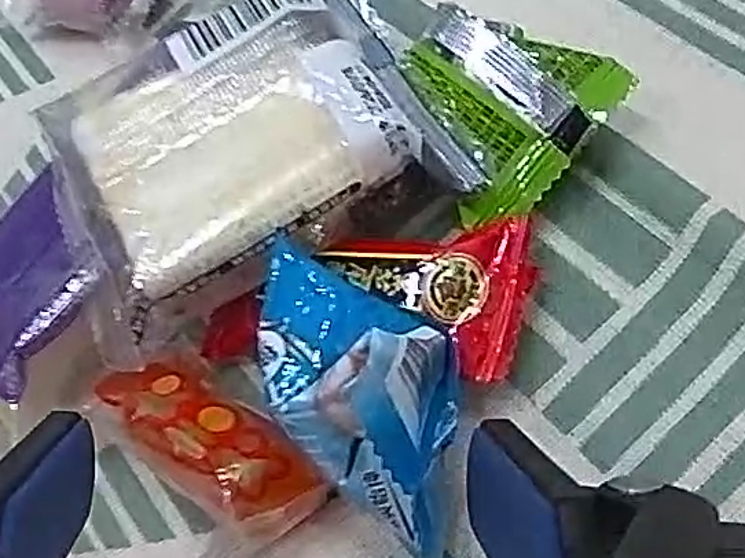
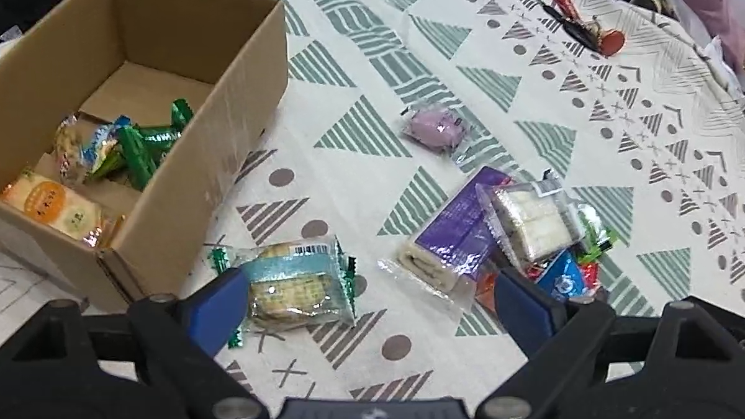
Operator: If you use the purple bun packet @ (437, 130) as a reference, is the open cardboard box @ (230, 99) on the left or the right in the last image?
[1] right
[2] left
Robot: [2] left
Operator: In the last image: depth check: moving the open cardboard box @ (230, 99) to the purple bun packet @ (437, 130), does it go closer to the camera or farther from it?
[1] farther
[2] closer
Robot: [1] farther
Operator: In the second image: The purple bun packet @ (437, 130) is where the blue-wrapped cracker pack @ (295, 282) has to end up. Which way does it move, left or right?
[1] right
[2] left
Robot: [1] right
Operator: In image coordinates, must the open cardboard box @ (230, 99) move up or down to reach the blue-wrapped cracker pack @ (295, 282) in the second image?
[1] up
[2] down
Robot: [2] down
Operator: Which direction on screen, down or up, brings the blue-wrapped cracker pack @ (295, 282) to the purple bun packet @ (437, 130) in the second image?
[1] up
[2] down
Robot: [1] up
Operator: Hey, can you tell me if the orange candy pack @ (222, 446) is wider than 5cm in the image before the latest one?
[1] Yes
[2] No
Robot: [2] No
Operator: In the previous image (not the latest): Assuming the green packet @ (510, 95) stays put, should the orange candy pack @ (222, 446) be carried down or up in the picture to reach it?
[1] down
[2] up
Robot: [2] up
